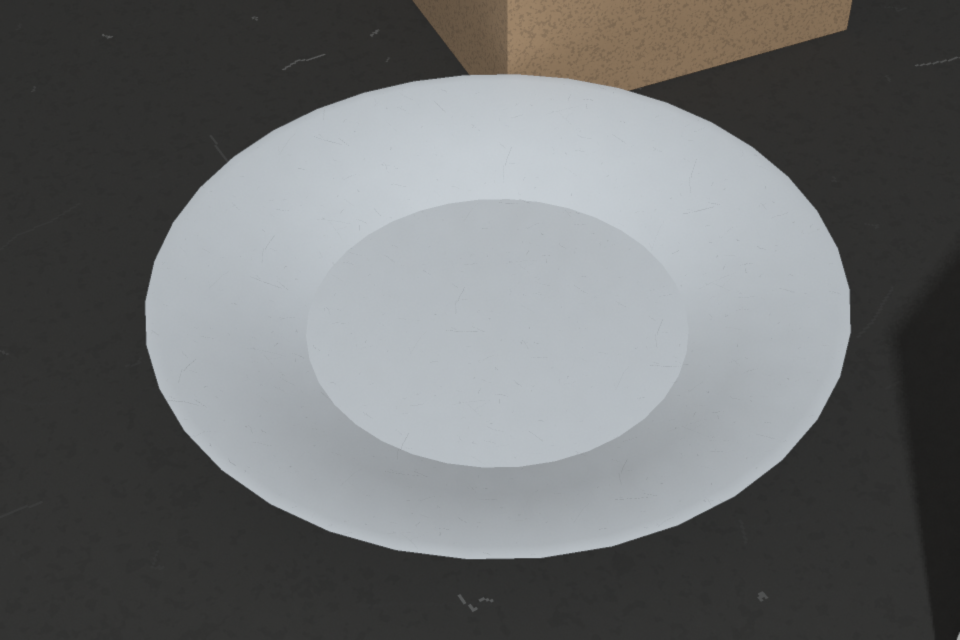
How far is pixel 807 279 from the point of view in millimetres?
348

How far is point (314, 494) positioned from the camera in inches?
11.91

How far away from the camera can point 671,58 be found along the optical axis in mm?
430

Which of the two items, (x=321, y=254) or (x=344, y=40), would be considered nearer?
(x=321, y=254)

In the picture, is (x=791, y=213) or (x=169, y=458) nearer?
(x=169, y=458)

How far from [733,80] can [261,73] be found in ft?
0.470

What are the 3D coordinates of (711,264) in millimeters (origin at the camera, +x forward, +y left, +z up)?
(365, -58, 14)

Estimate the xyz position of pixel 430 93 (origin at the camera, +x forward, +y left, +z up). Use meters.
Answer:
(0.402, 0.014, 0.063)

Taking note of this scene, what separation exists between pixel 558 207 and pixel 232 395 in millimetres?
109

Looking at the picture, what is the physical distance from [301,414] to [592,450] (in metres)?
0.067

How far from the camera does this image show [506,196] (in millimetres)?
391

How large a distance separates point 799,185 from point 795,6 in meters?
0.069

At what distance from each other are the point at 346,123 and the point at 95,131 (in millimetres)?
81

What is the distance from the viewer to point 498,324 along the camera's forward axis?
35.7 cm

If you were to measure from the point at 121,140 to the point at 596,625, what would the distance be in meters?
0.210

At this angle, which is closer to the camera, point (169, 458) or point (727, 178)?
point (169, 458)

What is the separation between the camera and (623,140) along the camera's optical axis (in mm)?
392

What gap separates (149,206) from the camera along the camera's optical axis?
398mm

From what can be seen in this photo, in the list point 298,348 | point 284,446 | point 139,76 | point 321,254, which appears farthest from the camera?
point 139,76

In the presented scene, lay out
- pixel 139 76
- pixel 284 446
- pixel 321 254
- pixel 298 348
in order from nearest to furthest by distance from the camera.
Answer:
pixel 284 446, pixel 298 348, pixel 321 254, pixel 139 76

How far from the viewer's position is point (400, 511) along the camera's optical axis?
0.302 m

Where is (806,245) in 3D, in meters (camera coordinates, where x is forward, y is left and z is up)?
(0.355, -0.080, 0.018)

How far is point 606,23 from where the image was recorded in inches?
16.19
